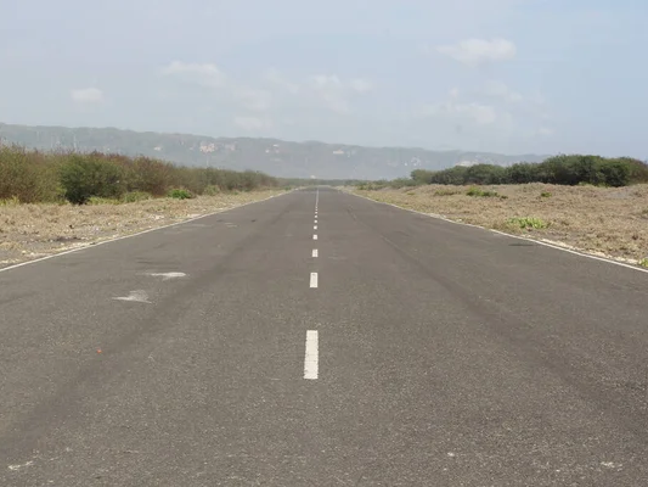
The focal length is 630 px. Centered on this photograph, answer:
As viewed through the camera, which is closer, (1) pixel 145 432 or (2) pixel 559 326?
(1) pixel 145 432

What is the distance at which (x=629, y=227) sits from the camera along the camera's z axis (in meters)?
25.8

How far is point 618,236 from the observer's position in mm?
21639

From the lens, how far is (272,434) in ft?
14.3

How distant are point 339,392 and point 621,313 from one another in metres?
5.40

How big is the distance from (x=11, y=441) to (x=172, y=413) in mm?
1100

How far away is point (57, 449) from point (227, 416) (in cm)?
119

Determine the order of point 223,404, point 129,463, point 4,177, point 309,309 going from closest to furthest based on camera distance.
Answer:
point 129,463 < point 223,404 < point 309,309 < point 4,177

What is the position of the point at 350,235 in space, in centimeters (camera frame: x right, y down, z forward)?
(95, -28, 2241)

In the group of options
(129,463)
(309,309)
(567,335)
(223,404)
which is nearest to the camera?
(129,463)

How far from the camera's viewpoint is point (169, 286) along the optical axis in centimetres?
1067

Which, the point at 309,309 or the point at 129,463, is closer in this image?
the point at 129,463

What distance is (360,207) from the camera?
160 ft

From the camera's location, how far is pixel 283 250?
1720 centimetres

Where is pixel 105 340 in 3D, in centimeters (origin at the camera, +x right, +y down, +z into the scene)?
(-243, 107, 691)

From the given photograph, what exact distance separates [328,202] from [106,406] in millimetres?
55281

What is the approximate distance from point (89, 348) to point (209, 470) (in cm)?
329

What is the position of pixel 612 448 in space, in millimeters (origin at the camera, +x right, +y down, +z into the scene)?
(1922, 1367, 4208)

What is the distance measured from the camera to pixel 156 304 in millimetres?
9016

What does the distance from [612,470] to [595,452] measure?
273mm

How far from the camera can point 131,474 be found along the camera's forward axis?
12.2ft

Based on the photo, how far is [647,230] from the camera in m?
23.4

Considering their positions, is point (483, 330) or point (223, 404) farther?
point (483, 330)
